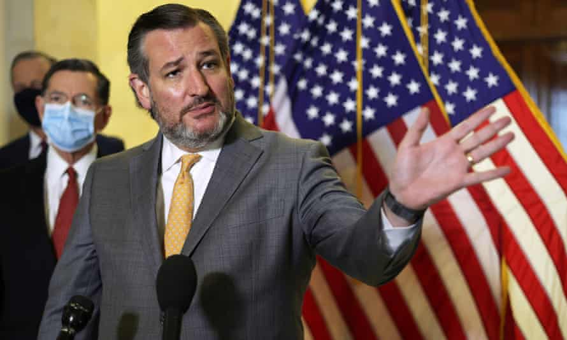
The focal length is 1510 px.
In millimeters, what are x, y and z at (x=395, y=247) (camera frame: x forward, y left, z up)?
(2865, -213, -149)

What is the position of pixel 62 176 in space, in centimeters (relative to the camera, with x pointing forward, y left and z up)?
(619, 91, -3)

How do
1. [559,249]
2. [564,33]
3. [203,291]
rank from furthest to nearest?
[564,33] > [559,249] > [203,291]

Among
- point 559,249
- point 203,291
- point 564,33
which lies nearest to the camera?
point 203,291

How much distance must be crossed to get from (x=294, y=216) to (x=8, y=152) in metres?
5.15

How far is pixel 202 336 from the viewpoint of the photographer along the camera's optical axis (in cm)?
359

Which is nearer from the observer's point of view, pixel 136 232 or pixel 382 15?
pixel 136 232

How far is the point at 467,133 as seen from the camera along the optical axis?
264cm

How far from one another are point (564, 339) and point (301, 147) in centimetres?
266

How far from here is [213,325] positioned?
3.58 m

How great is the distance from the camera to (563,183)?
20.7 ft

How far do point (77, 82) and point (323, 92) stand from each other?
44.2 inches

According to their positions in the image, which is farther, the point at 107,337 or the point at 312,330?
the point at 312,330

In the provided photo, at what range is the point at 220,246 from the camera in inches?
144

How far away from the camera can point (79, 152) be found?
21.2 ft

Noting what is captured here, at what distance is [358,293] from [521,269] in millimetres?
804

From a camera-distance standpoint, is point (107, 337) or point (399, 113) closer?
point (107, 337)

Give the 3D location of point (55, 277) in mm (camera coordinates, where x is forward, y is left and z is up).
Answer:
(4148, 628, -296)

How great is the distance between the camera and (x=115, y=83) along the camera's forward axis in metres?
9.32

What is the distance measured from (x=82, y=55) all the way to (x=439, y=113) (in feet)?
11.9

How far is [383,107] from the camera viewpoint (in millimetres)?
6777

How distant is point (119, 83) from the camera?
30.6 feet

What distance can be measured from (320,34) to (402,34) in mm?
472
